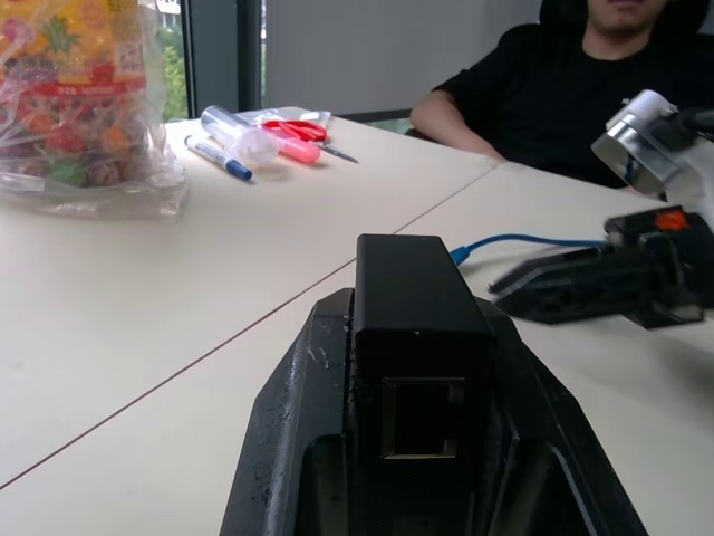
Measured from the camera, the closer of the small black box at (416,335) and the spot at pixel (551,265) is the small black box at (416,335).
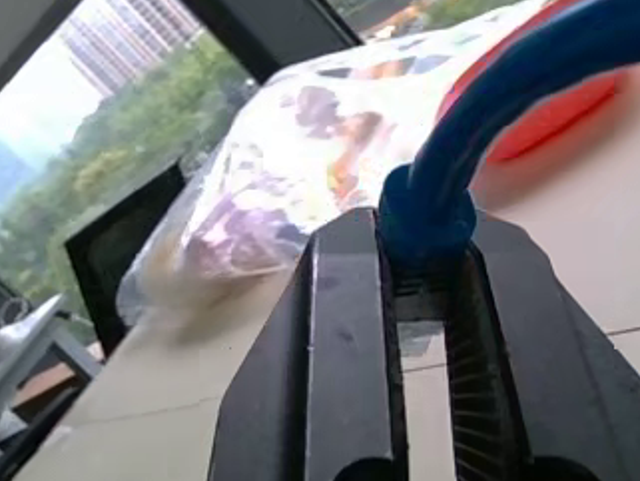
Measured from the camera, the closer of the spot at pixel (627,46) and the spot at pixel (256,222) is the spot at pixel (627,46).
